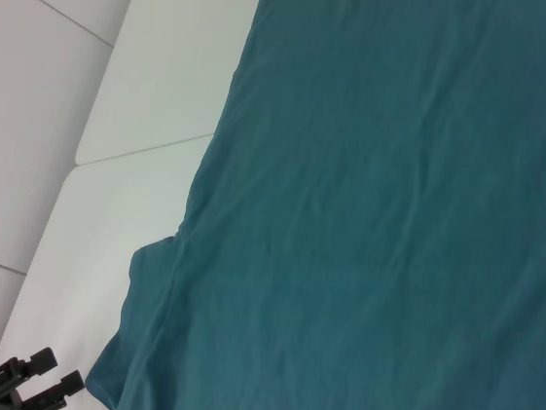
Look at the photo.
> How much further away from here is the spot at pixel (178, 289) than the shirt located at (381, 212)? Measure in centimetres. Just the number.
12.5
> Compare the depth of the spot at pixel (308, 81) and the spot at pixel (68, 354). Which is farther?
spot at pixel (68, 354)
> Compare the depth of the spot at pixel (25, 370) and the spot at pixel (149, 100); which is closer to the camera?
spot at pixel (25, 370)
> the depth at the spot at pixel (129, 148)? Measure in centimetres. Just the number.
76.7
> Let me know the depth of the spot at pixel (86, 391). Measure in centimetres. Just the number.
60.1
